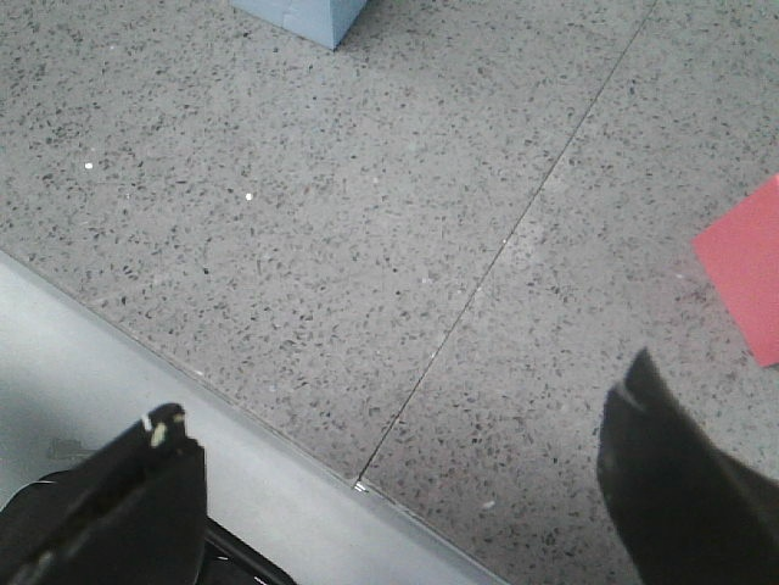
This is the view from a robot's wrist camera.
remaining stroke from the jaw tips to the blue block:
211 millimeters
alignment offset from the tool axis to the blue block:
31 millimeters to the left and 86 millimeters up
